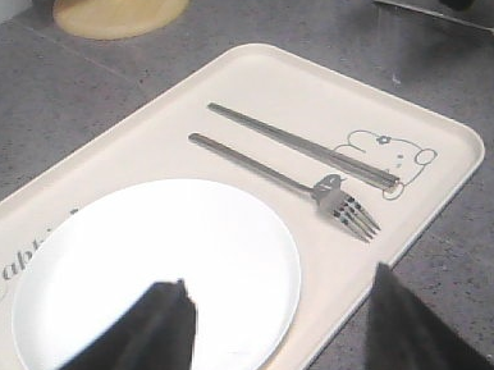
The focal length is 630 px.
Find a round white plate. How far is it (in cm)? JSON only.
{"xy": [204, 233], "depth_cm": 45.1}
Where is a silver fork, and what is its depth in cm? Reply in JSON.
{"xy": [334, 201], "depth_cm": 46.7}
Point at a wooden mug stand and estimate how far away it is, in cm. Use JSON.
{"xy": [120, 0], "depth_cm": 69.0}
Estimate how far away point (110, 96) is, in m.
0.58
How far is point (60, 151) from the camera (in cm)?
53.3
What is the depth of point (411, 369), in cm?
9.6
